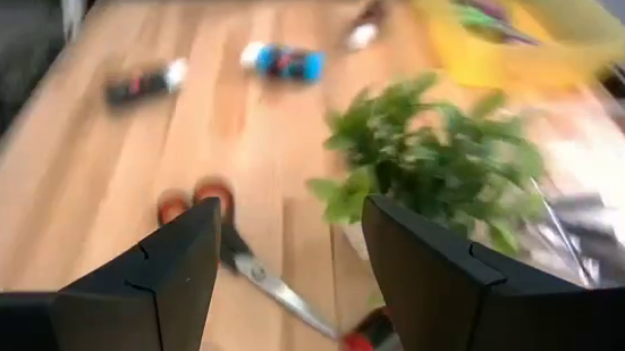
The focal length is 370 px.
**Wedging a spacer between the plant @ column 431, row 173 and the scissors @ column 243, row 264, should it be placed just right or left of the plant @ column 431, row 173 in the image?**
left

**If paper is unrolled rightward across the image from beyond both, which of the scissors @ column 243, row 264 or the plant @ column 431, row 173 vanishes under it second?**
the plant

